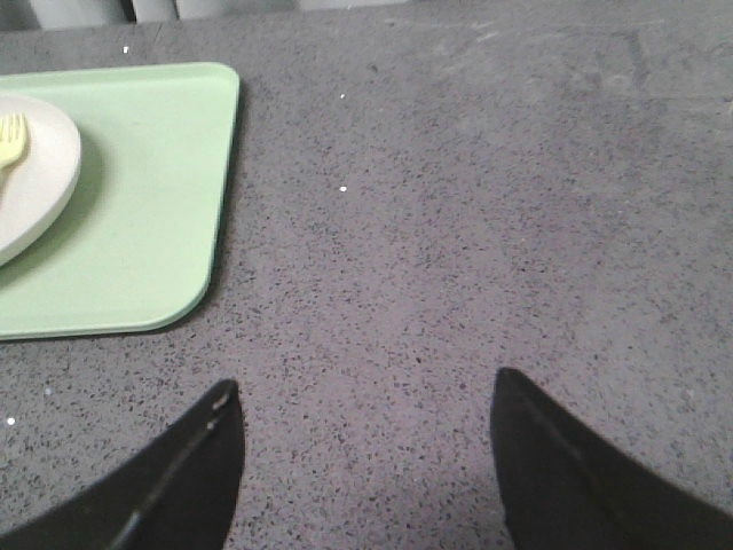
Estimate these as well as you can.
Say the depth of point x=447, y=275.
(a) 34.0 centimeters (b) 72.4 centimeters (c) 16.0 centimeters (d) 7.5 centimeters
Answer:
(a) 34.0 centimeters
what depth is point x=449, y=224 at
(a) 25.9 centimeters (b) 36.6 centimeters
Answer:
(b) 36.6 centimeters
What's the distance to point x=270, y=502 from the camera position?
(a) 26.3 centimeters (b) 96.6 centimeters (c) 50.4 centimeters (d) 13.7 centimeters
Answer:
(a) 26.3 centimeters
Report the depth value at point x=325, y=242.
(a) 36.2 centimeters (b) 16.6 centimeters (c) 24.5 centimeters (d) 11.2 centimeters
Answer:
(a) 36.2 centimeters
